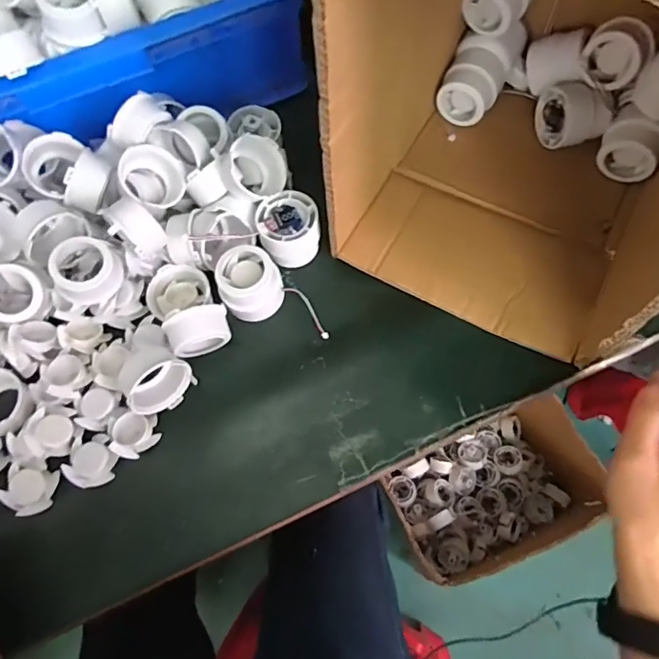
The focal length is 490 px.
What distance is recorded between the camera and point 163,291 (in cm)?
44.0

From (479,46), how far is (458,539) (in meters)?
0.79

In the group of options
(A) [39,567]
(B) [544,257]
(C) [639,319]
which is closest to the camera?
(C) [639,319]

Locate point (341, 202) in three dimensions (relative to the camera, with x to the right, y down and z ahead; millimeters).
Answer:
(9, -104, 401)

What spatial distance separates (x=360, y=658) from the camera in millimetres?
501

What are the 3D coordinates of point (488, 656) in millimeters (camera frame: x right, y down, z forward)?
(327, 674, 1015)

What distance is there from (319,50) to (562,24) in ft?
1.09

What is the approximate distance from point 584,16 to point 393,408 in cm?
40.0

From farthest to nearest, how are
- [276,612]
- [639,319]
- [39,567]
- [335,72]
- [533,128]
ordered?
[276,612] > [533,128] > [39,567] > [639,319] > [335,72]

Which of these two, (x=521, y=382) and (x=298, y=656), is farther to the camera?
(x=298, y=656)

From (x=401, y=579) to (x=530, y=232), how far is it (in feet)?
2.78

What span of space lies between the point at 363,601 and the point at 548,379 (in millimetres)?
312

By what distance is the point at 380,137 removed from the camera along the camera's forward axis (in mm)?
415

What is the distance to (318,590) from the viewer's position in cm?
54.1

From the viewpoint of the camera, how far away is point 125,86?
43.3cm

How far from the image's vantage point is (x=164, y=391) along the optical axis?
16.32 inches

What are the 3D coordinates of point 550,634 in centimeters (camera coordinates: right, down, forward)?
(42.5, 58.5, 94.7)

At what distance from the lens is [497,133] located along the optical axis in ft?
1.62

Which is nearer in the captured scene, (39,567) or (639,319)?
(639,319)

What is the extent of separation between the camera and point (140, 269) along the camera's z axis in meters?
0.43

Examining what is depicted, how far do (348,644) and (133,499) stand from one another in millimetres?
285

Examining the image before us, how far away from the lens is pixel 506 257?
443 mm
